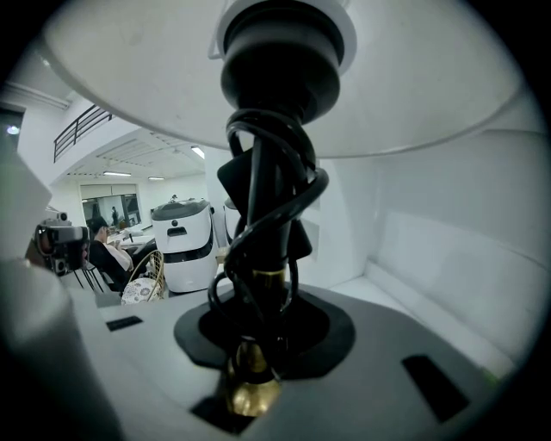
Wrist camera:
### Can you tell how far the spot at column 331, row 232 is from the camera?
approximately 0.364 meters

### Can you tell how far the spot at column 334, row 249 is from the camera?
approximately 0.384 meters

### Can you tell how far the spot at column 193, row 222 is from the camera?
approximately 0.990 meters

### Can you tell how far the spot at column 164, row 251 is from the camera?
approximately 0.913 meters

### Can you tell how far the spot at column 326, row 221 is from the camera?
approximately 0.353 meters

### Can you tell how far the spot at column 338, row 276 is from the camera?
approximately 0.423 meters

